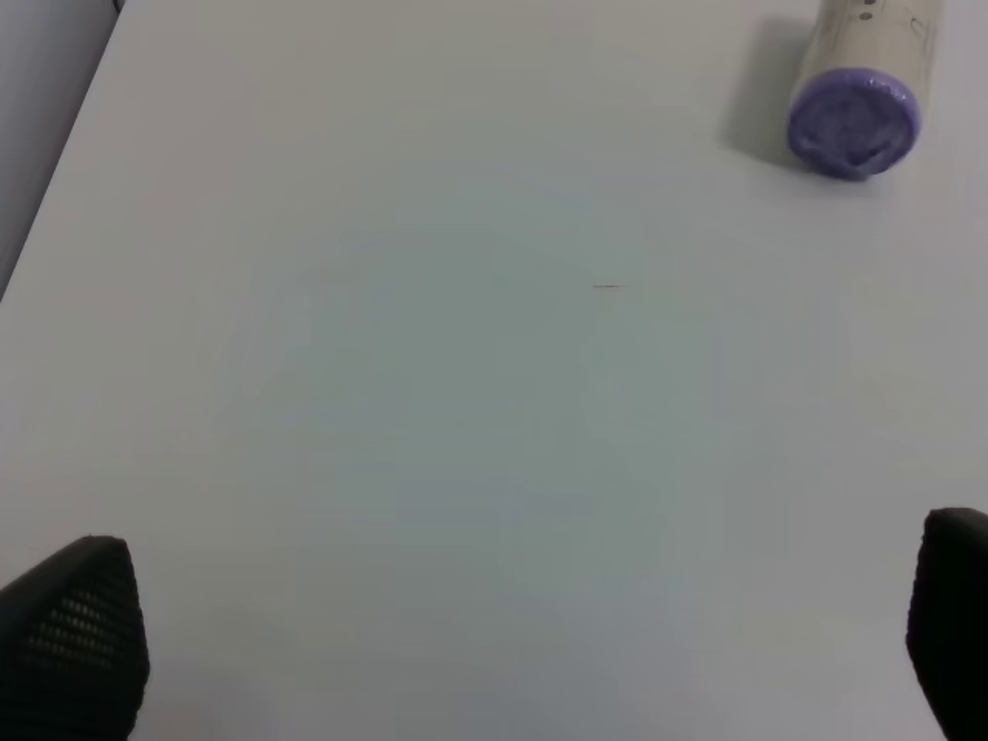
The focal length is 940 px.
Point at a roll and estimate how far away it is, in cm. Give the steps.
Position in the image: (852, 93)
Edges: (801, 69), (928, 98)
Size in pixels = √((928 − 801)² + (98 − 69)²) = 130 px
True size ≈ 6.1 cm
Distance = focal length × true size ÷ size in pixels = 940 × 6.1 ÷ 130 = 44.1 cm
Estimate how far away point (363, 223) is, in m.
0.470
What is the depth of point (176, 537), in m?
0.382
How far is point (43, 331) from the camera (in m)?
0.439
